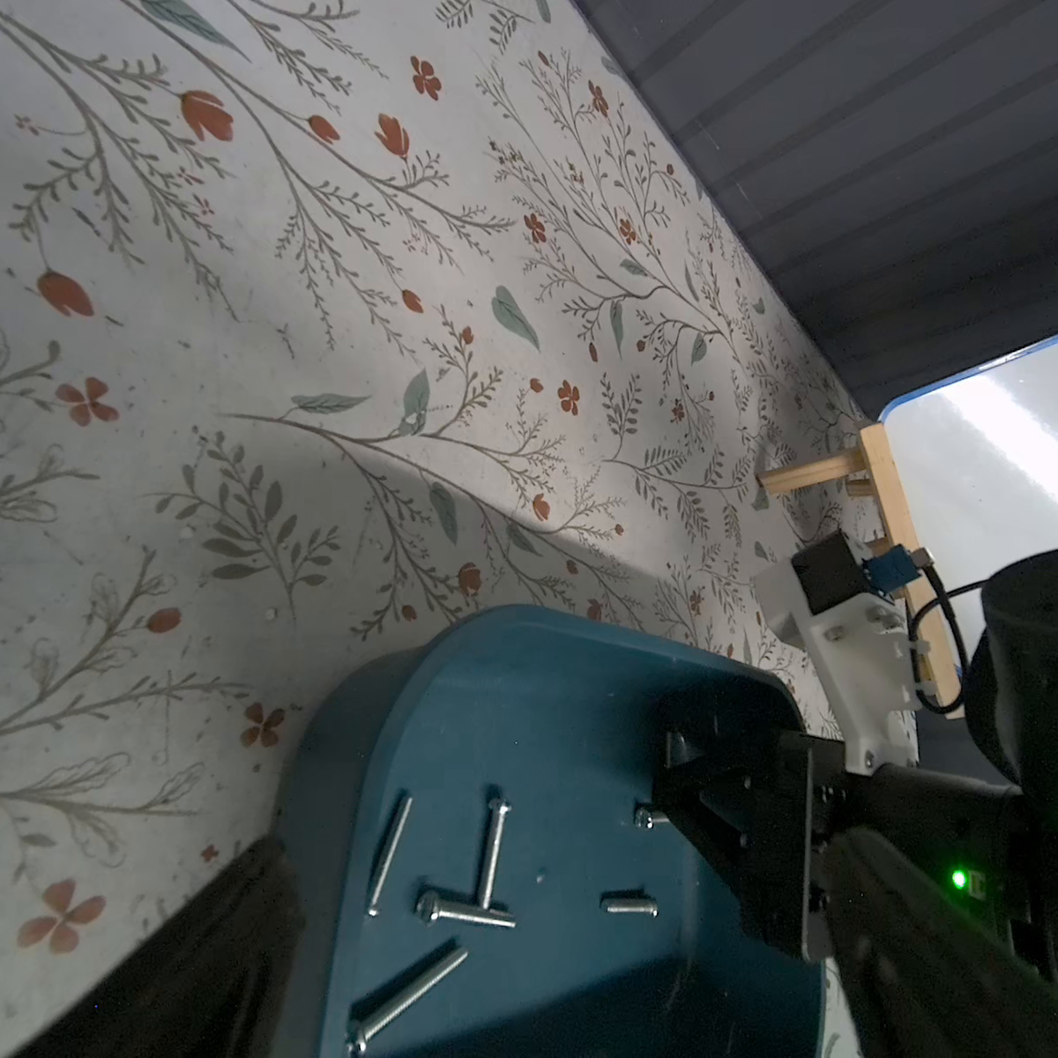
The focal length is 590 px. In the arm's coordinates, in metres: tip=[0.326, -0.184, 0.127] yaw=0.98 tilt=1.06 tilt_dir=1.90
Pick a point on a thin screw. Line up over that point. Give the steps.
Thin screw: at (402, 813)
Spot straight below the gripper: (272, 804)
Offset right in the picture ≈ 0.039 m
Offset up in the picture ≈ -0.005 m
Picture right, in the arm's axes = (cos(yaw), sin(yaw)) = (cos(0.98), sin(0.98)) = (0.557, 0.830)
Picture up, in the arm's axes = (-sin(yaw), cos(yaw)) = (-0.830, 0.557)
Move = offset right × picture right + offset up × picture up = 0.039 × (0.557, 0.830) + (-0.005) × (-0.830, 0.557) = (0.026, 0.030) m
New position = tip + move = (0.326, -0.184) + (0.026, 0.030) = (0.352, -0.154) m
Distance to move = √(0.026² + 0.030²) = 0.040 m
Lined up to begin with (within 0.02 m)? 0.040 ≥ 0.02, so no
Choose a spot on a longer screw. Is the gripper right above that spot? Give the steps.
Longer screw: at (437, 909)
Spot straight below the gripper: (272, 804)
Offset right in the picture ≈ 0.055 m
Offset up in the picture ≈ -0.033 m
Picture right, in the arm's axes = (cos(yaw), sin(yaw)) = (cos(0.98), sin(0.98)) = (0.557, 0.830)
Picture up, in the arm's axes = (-sin(yaw), cos(yaw)) = (-0.830, 0.557)
Move = offset right × picture right + offset up × picture up = 0.055 × (0.557, 0.830) + (-0.033) × (-0.830, 0.557) = (0.058, 0.027) m
New position = tip + move = (0.326, -0.184) + (0.058, 0.027) = (0.384, -0.157) m
Distance to move = √(0.058² + 0.027²) = 0.064 m
Lined up (within 0.02 m)? 0.064 ≥ 0.02, so no
